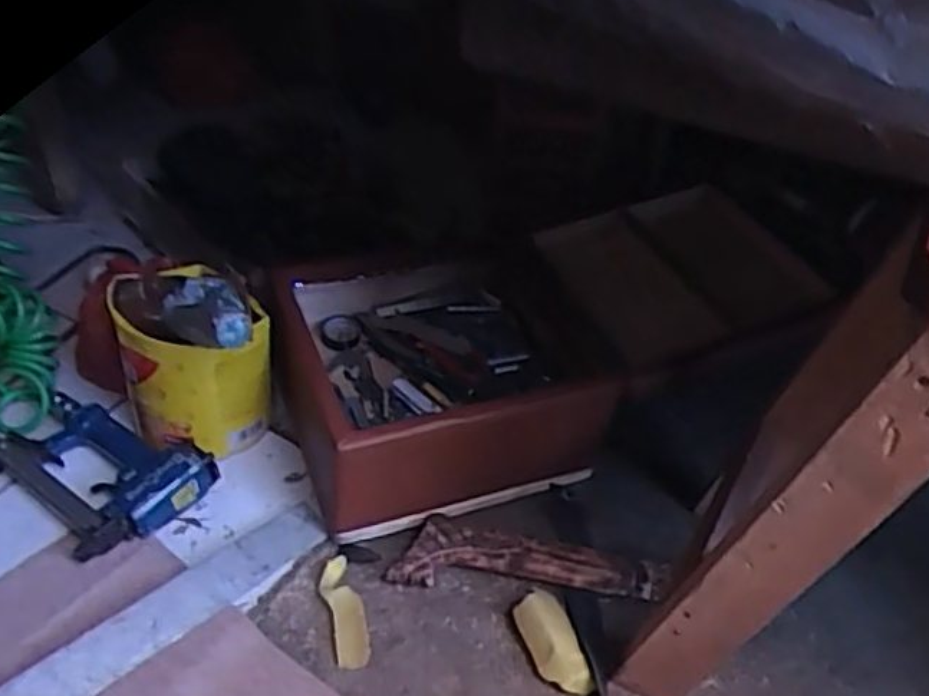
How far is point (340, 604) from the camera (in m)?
0.76
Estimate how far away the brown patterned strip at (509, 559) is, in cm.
81.1
